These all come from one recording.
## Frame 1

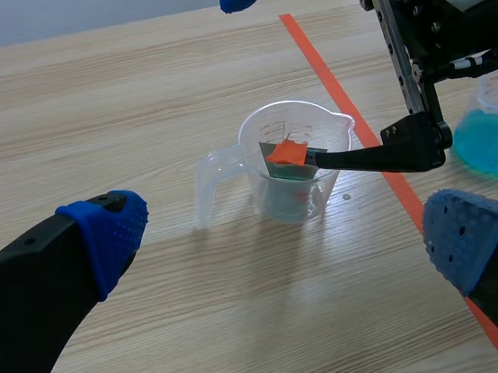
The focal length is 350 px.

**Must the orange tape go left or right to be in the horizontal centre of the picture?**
Left.

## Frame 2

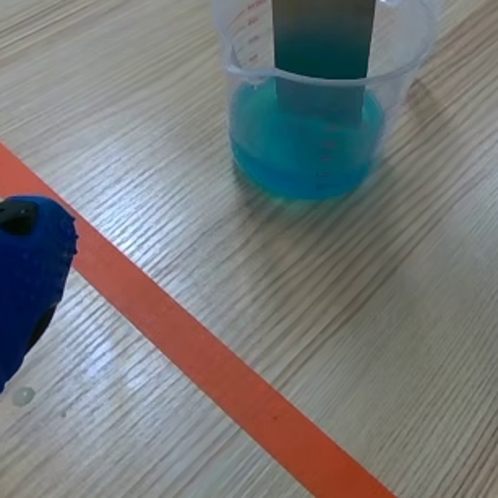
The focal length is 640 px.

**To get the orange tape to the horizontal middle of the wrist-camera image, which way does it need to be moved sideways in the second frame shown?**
Left.

